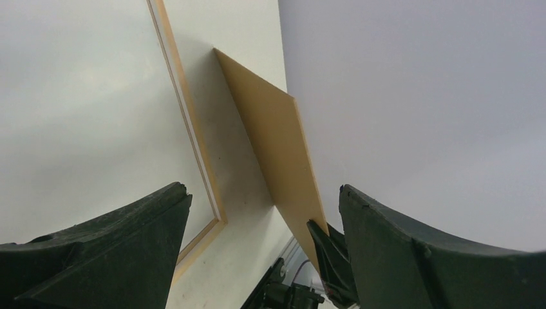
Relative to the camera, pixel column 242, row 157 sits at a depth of 0.575 metres.
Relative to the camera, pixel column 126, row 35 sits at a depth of 0.339 metres.
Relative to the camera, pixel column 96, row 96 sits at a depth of 0.313 metres.
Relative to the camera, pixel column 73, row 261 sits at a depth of 0.064 metres.
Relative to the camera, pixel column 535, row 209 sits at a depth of 0.633 metres.
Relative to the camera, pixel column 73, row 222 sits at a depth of 0.300 metres.
